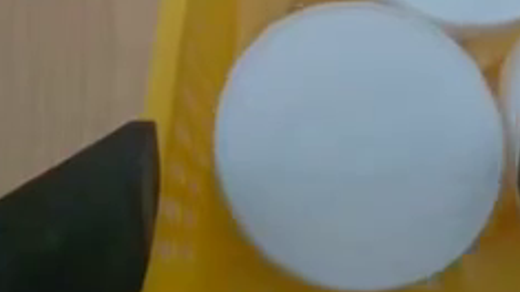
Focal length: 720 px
I'd like the distance from the camera to the white cap at (359,127).
=> ~109 millimetres
Estimate the white cap at (359,127)'s real width, not how big it looks in the image.
=> ~44 millimetres
